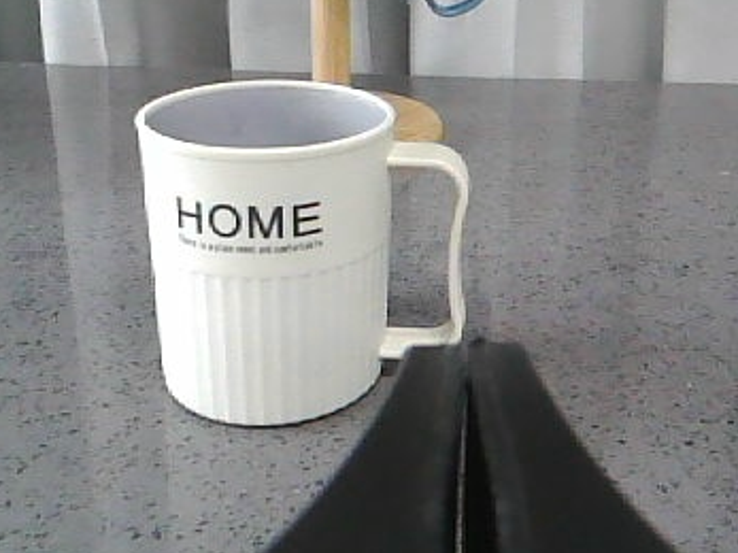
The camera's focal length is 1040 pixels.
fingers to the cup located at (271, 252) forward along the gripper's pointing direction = 0.18 metres.
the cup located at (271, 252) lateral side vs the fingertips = Left.
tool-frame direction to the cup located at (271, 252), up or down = Down.
